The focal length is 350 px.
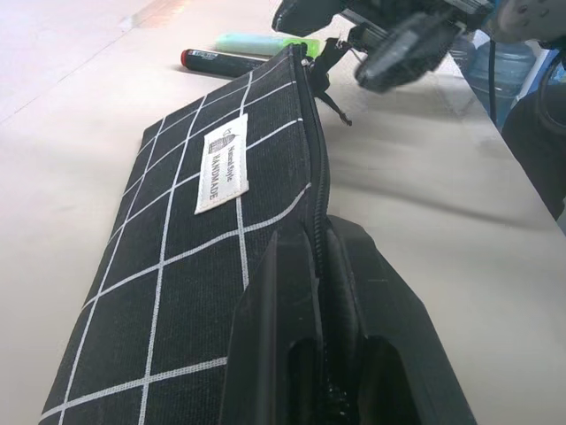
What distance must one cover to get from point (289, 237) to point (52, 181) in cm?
22.2

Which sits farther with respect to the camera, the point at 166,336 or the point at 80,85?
the point at 80,85

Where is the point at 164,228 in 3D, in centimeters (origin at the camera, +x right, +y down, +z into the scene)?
(-5.2, 0.7, 15.3)

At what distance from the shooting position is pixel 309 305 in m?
0.061

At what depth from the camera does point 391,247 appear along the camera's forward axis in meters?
0.186

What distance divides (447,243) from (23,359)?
0.688 ft

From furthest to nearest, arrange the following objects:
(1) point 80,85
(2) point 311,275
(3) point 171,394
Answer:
(1) point 80,85
(3) point 171,394
(2) point 311,275

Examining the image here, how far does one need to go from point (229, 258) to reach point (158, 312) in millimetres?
33

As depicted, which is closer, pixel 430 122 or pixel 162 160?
pixel 162 160

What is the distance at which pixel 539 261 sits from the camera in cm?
18.0

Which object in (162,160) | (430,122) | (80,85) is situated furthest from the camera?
(80,85)

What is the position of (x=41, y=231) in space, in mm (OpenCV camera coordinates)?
(-141, 11, 200)

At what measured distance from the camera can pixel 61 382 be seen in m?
0.136

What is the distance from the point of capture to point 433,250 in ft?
0.609

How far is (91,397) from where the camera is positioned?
12.0 centimetres

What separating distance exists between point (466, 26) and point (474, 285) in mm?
125

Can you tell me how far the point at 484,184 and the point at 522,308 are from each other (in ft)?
0.297

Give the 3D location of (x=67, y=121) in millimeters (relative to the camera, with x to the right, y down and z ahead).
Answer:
(-179, -75, 285)

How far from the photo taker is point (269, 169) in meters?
0.134

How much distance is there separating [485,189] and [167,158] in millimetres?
196

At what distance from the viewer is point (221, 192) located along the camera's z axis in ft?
0.476

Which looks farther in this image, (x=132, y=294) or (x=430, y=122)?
(x=430, y=122)

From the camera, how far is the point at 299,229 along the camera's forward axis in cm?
8.0
